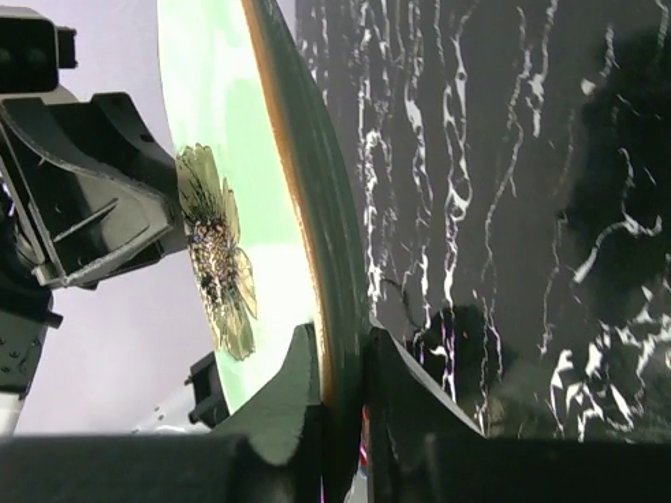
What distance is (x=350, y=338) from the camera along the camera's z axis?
113 millimetres

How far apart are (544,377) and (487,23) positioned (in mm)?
177

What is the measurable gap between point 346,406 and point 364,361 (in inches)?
0.44

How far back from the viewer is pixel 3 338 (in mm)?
356

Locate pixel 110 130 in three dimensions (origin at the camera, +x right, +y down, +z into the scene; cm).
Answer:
(-12.7, -6.8, 30.7)

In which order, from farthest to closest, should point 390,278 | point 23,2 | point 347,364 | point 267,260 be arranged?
point 23,2 → point 390,278 → point 267,260 → point 347,364

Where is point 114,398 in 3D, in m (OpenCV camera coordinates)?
(-0.320, 0.213, 0.776)

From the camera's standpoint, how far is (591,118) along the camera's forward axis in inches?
8.17

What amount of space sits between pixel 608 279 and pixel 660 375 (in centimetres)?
4.0

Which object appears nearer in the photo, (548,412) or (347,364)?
(347,364)

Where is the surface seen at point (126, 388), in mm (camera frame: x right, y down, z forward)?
(-303, 199, 777)

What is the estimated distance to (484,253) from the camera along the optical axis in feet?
0.956

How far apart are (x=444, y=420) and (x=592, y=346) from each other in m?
0.165

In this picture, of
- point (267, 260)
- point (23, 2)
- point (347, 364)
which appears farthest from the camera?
point (23, 2)

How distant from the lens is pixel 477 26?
27.6cm

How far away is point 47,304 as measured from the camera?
0.370m

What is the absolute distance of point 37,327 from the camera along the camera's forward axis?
360 mm

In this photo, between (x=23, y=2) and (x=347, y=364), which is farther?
(x=23, y=2)

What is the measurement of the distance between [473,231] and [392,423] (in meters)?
0.233

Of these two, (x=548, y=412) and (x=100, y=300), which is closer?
(x=548, y=412)

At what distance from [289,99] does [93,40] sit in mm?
640

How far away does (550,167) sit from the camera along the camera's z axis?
0.233 meters

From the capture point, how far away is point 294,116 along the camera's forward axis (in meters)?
0.111
